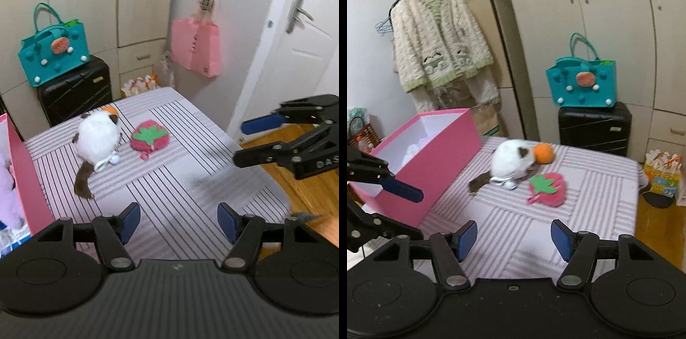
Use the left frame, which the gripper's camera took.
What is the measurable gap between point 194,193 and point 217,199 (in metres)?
0.04

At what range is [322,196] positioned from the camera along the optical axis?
1093 millimetres

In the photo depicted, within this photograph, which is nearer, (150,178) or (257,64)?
(150,178)

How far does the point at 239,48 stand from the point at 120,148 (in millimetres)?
724

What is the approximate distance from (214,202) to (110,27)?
1026 mm

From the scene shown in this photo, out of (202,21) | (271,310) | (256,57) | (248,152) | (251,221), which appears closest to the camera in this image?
(271,310)

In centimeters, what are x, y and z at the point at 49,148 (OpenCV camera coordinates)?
(-23.3, -3.8, 32.4)

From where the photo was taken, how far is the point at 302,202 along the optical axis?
1.06 metres

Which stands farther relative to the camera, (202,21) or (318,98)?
(202,21)

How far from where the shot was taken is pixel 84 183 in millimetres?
283

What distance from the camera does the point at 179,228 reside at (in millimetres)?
269

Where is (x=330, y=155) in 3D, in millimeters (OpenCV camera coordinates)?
(123, -9, 110)

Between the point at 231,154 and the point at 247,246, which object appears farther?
the point at 231,154

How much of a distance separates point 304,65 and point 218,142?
1.04m

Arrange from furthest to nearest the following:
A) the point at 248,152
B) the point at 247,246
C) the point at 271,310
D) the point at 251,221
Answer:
the point at 248,152, the point at 251,221, the point at 247,246, the point at 271,310

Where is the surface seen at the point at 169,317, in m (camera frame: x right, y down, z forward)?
(0.000, 0.035, 0.036)

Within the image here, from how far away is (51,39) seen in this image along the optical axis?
53.5 centimetres

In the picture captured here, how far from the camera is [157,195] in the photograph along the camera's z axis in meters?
0.29

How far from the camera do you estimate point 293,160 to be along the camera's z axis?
0.426 ft

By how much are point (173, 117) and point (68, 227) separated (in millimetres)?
351

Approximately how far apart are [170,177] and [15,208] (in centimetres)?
24.7

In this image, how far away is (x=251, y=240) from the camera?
7.7cm

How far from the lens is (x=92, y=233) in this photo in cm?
9.5
